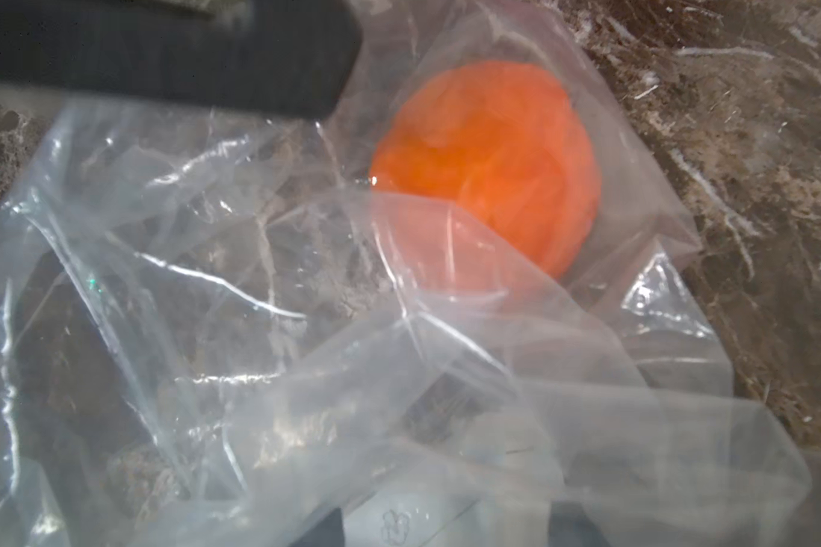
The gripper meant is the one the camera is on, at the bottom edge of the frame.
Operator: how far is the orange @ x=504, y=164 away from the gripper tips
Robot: 3.4 in
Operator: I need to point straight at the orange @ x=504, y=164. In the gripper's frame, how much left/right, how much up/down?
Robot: right 0.6 in, up 2.7 in
